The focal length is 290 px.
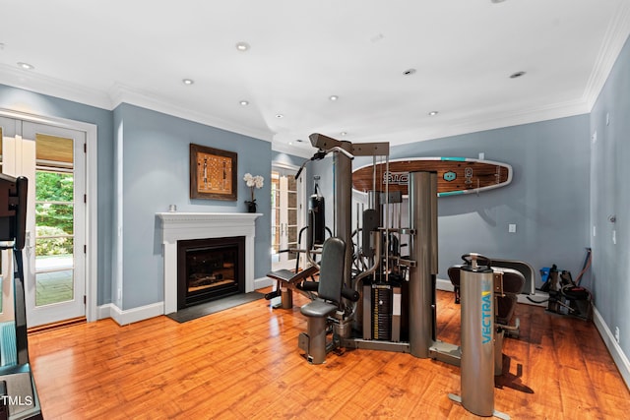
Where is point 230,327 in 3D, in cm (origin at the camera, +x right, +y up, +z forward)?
(-100, -139, 347)

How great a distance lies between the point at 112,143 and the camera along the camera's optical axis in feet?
12.4

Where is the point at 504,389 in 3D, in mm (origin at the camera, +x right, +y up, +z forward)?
(1471, -1390, 2262)

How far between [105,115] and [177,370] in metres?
3.24

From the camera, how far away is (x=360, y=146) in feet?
10.5

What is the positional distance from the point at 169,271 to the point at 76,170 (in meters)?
1.67

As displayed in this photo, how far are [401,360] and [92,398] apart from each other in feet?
8.20

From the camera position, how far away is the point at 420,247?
2.77m

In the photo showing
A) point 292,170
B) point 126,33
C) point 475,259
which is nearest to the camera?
point 475,259

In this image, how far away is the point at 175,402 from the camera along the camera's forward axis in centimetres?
210

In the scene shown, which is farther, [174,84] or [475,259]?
[174,84]

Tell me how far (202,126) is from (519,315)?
5.19m

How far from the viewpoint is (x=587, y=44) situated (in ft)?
8.65

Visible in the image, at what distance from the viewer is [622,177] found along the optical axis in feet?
8.27

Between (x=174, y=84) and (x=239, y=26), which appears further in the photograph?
(x=174, y=84)

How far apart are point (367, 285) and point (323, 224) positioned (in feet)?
2.96

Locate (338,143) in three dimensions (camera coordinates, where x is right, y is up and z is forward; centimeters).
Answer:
(25, 71, 309)

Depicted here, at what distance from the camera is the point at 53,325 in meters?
3.43

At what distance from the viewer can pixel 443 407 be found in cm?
203

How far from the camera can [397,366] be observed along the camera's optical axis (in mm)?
2586

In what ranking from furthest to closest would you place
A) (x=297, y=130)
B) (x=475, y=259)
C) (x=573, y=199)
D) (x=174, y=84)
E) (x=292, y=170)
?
(x=292, y=170), (x=297, y=130), (x=573, y=199), (x=174, y=84), (x=475, y=259)

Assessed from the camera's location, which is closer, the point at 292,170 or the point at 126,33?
the point at 126,33

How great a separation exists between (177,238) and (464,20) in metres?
4.00
